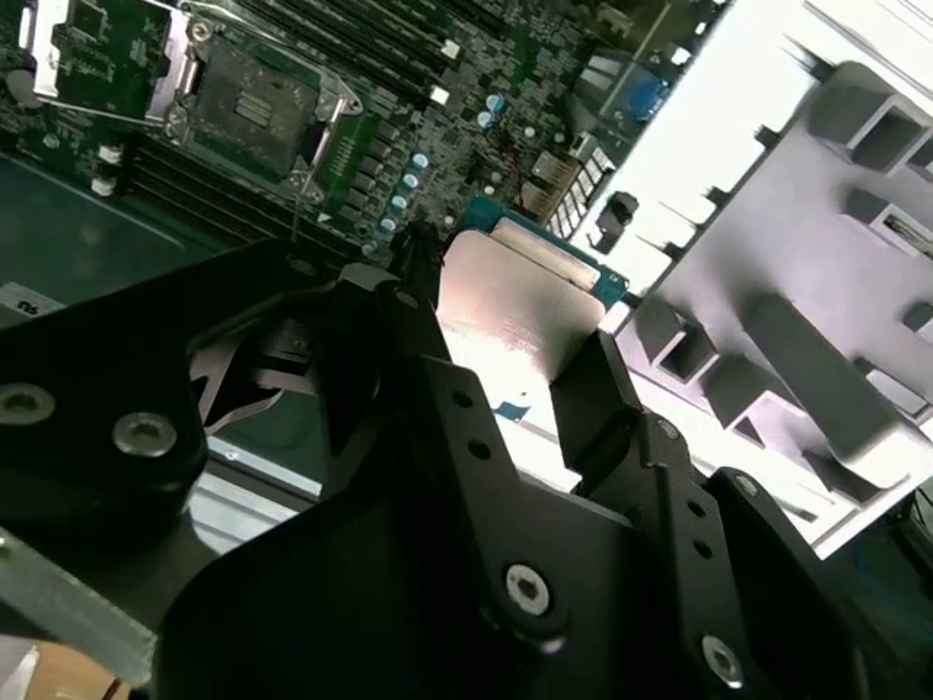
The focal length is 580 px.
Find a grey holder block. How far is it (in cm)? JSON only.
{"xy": [872, 441], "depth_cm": 24.2}
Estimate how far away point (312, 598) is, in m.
0.061
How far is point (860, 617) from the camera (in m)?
0.091
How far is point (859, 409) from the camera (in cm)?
25.9
